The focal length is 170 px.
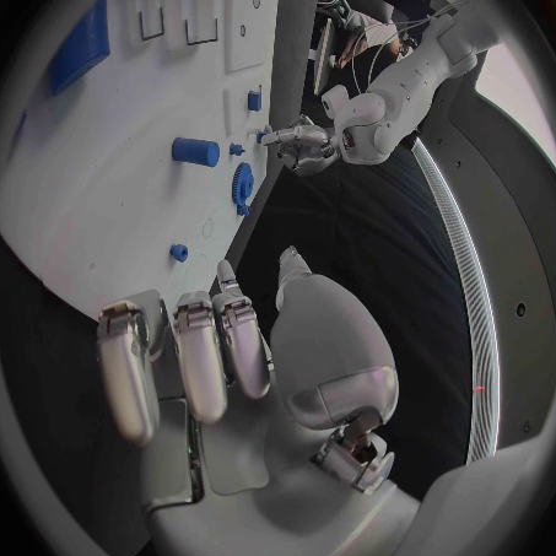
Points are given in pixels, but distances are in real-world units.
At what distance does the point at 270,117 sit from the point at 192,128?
276 mm

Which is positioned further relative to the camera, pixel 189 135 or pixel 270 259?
pixel 270 259

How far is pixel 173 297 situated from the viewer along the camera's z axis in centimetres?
17.5

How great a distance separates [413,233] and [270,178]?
1.23m

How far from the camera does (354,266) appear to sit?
0.82 metres

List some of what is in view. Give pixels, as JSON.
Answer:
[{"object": "board", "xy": [101, 189]}]

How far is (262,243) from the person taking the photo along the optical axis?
0.80 metres

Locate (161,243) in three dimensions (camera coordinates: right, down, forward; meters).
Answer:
(-0.102, -0.024, 0.122)

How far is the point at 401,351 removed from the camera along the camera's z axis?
2.209 ft

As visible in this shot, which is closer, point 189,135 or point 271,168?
point 189,135

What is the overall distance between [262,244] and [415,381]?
98.1 cm

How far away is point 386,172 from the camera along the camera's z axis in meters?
1.35

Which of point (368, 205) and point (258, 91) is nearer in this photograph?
point (258, 91)

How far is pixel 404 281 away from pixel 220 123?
109.8 cm

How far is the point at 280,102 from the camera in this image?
1.084 ft

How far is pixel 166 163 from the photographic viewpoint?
0.10 metres

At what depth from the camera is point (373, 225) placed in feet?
3.18

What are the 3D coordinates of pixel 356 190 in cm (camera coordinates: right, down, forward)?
(58.8, -52.3, 108.3)
